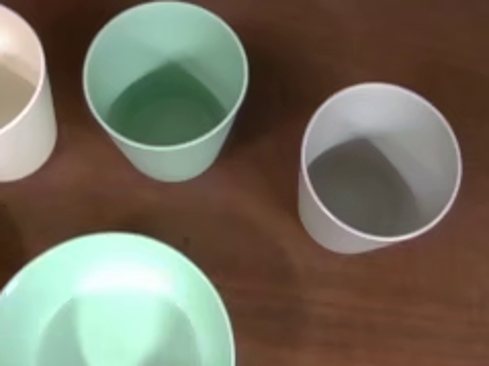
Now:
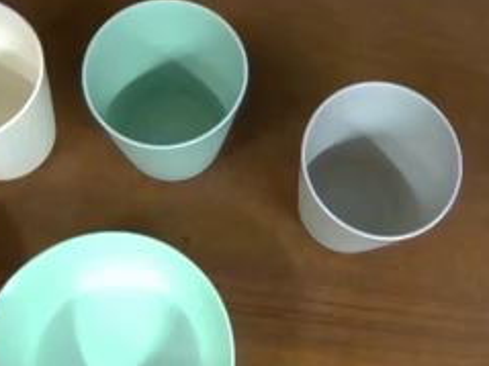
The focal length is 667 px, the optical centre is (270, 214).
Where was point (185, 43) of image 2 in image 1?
[185, 46]
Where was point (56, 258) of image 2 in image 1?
[56, 259]
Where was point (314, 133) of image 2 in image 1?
[313, 135]
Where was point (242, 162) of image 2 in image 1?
[241, 163]
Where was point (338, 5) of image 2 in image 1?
[337, 7]
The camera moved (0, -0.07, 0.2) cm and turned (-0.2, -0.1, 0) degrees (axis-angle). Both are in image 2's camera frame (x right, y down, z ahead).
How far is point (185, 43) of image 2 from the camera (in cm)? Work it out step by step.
Match in image 1: (185, 46)
Lens distortion: small
With the camera's turn undone = (185, 46) rotated by (0.2, 0.1, 0) degrees = (186, 44)
Disparity in x = 186 - 185 = 1 px, too small to triangulate
Depth by eye ≈ 35.1 cm
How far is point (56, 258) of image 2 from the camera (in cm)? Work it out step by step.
Match in image 1: (56, 259)
Lens distortion: small
With the camera's turn undone = (56, 259) rotated by (0.2, 0.1, 0) degrees = (57, 257)
Disparity in x = 57 - 56 = 1 px, too small to triangulate
Depth by eye ≈ 33.0 cm
